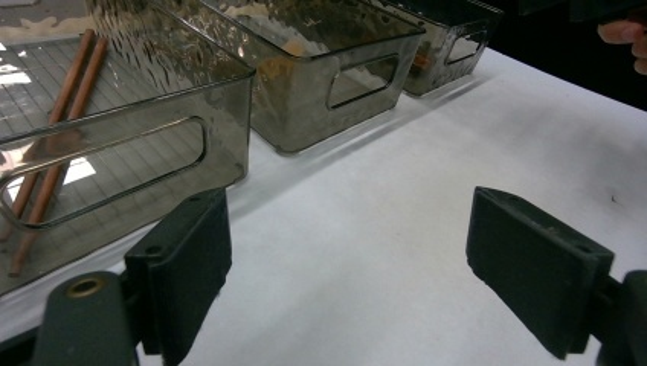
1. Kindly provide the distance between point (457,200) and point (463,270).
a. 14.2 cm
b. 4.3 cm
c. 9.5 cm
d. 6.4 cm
d
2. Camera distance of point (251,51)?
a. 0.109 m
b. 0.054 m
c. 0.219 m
c
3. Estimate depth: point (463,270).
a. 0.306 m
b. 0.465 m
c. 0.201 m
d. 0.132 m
c
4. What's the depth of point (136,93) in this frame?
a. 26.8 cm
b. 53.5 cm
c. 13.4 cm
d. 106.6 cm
a
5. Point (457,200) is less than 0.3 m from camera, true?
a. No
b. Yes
b
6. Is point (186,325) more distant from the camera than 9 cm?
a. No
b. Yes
a
